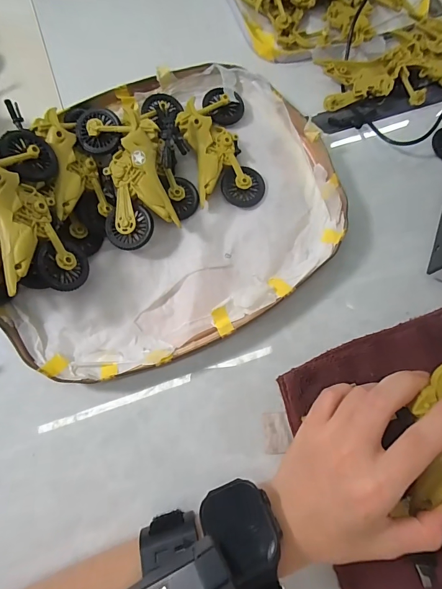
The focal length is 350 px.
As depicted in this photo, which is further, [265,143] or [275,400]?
[265,143]

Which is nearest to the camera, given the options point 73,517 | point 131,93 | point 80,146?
point 73,517

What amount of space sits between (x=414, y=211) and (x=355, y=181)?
0.194ft

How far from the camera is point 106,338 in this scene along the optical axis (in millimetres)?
276

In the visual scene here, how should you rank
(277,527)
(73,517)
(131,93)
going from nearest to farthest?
1. (277,527)
2. (73,517)
3. (131,93)

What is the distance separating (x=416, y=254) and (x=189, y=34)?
32.8cm

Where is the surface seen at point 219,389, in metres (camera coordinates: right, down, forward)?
(-0.001, 0.075, 0.276)

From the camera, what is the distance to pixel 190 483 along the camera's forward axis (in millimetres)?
257

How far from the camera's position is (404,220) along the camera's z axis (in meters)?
0.31

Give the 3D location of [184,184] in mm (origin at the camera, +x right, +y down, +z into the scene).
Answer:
(-32, -96, 304)

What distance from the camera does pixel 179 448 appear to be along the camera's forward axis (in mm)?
264

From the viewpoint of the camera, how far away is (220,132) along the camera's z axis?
12.17 inches

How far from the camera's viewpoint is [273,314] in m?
0.29

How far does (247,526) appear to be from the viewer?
207 mm

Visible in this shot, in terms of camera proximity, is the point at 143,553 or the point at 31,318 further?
the point at 31,318

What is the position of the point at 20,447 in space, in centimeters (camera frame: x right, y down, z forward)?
(-14.9, 11.4, 25.9)

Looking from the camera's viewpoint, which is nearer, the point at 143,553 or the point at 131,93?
the point at 143,553

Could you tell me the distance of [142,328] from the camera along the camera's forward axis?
282mm

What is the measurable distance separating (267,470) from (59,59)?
0.43 m

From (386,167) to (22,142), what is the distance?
31.1cm

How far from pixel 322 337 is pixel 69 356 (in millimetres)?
201

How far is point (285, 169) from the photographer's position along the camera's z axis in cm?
31.9

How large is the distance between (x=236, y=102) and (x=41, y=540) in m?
0.39
